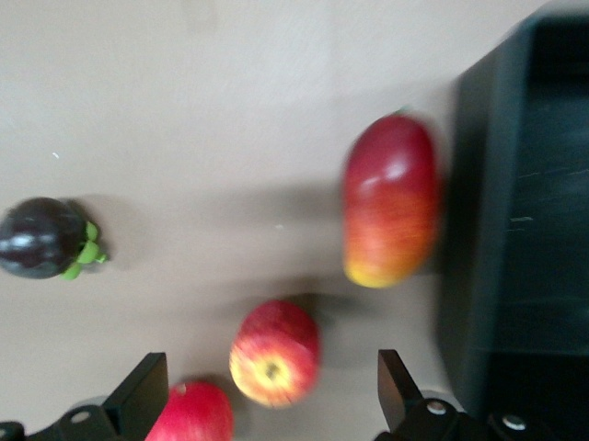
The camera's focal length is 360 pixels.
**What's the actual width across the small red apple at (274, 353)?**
2.5 in

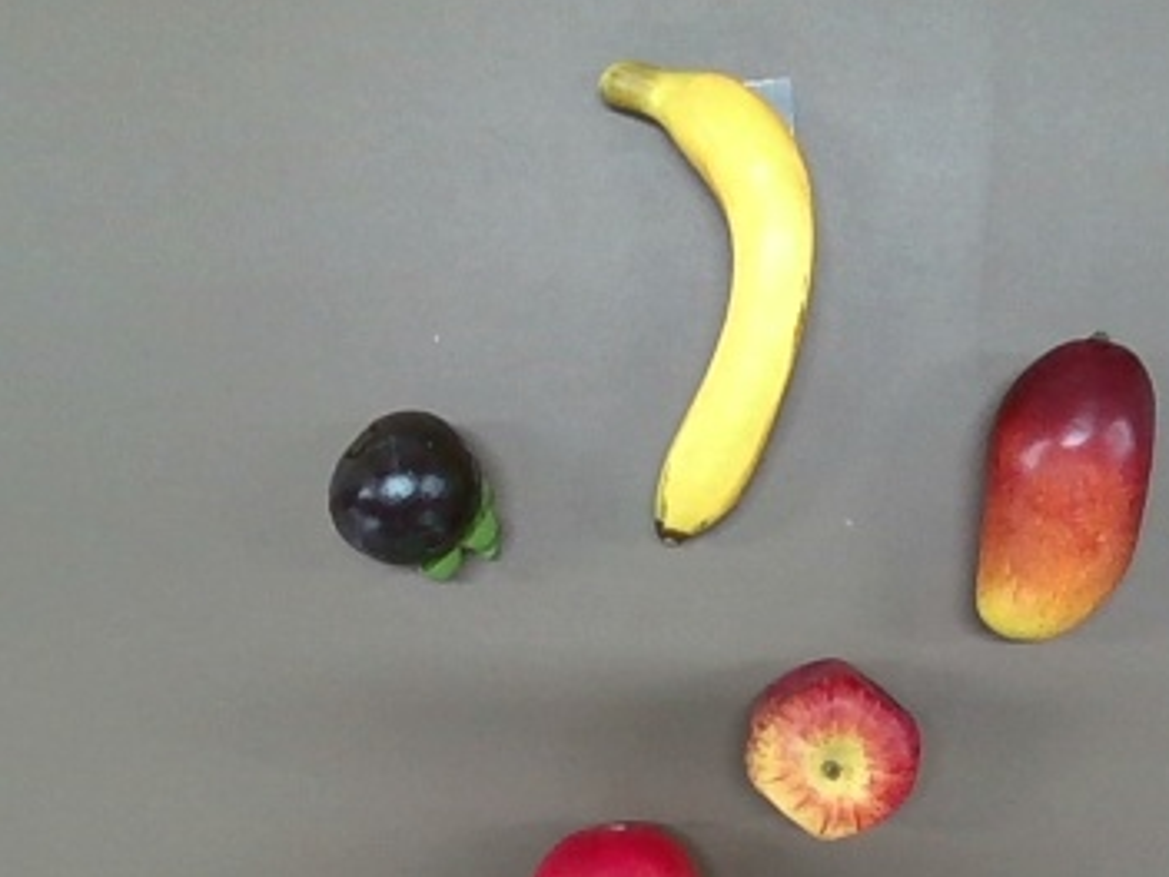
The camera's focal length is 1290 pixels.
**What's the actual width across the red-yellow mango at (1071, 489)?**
2.4 in

